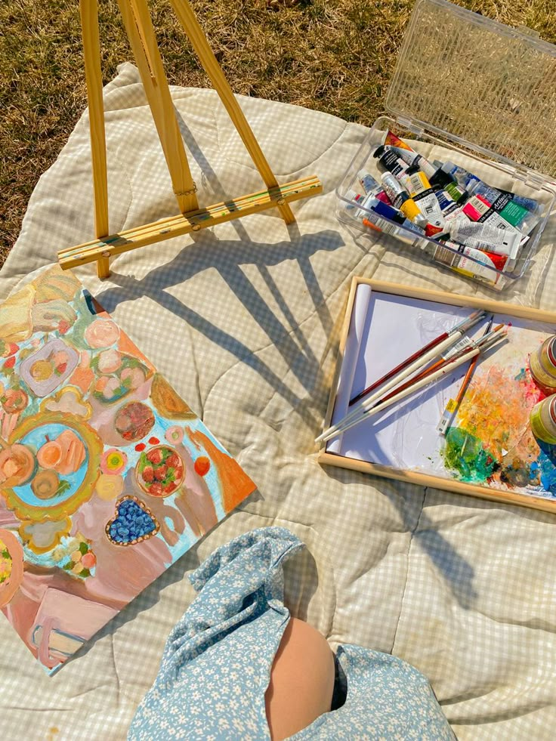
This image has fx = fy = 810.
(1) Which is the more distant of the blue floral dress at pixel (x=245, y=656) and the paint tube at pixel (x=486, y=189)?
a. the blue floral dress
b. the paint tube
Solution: b. the paint tube
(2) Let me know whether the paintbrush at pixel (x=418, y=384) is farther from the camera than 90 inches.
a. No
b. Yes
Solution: a. No
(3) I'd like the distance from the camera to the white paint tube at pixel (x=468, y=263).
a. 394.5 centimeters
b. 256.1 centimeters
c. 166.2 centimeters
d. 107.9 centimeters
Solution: d. 107.9 centimeters
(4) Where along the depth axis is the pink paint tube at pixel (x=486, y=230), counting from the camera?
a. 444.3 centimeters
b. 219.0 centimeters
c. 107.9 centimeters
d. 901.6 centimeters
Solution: c. 107.9 centimeters
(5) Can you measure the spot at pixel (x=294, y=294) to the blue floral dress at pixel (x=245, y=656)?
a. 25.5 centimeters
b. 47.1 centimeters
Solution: b. 47.1 centimeters
